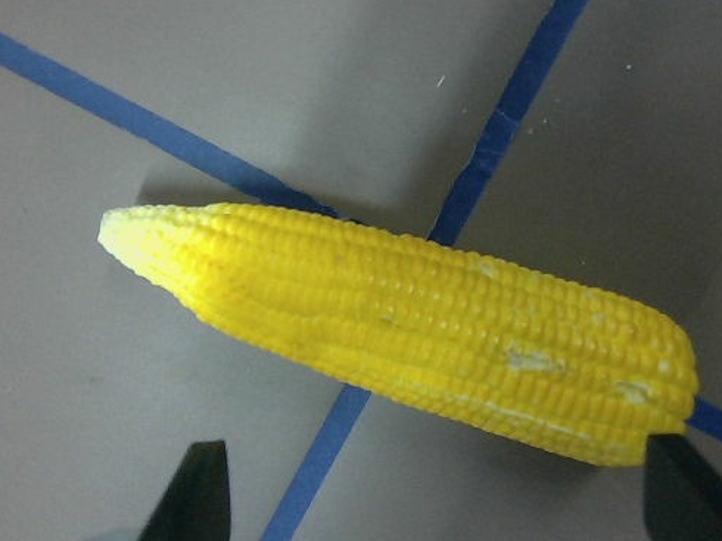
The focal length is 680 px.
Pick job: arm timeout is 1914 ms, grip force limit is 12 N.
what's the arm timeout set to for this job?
The arm timeout is set to 1914 ms.
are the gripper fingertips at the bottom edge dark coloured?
Yes, the gripper fingertips are dark.
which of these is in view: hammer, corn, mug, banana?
Corn
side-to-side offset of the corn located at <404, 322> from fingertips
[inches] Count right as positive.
-0.2
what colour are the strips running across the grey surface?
Blue
